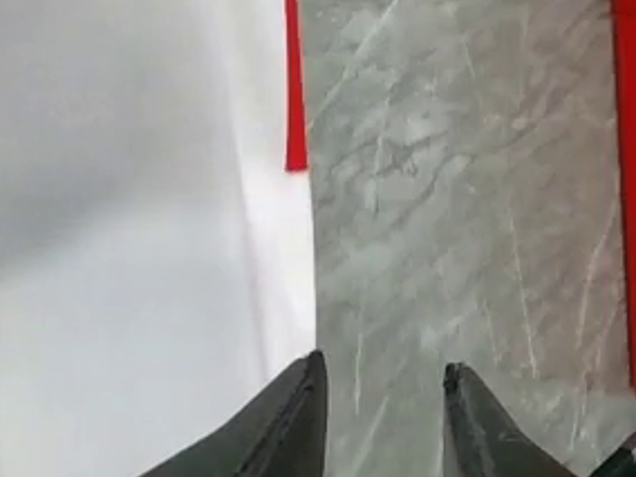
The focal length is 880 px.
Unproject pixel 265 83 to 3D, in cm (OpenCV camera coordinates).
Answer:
(-1.4, -4.3, 25.3)

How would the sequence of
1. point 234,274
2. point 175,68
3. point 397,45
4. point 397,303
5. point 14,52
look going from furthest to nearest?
point 397,303, point 397,45, point 234,274, point 175,68, point 14,52

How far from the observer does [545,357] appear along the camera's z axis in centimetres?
37.9

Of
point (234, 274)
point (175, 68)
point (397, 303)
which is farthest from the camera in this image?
point (397, 303)

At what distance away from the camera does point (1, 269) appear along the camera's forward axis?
0.717ft

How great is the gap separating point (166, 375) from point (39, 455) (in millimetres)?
40

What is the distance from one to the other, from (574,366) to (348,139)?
0.183m

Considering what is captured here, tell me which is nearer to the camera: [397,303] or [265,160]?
[265,160]

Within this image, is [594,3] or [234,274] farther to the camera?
[594,3]

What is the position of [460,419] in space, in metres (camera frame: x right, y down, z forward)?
(0.019, 0.024, 0.114)

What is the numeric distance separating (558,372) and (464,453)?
1.000 feet

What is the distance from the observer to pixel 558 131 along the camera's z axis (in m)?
0.357

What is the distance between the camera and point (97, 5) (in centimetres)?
22.3

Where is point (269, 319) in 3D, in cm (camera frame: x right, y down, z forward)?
(-1.4, 2.5, 27.5)

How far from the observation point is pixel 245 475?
0.094m

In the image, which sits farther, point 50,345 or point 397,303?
point 397,303

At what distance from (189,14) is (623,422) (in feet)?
1.048

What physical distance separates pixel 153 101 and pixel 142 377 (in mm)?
75

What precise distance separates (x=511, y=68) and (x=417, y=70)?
0.052m

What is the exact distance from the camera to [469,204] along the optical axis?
0.327 metres

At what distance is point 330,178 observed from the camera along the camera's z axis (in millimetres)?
281

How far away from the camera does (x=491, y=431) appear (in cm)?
10.6

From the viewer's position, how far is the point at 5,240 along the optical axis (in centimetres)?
21.8
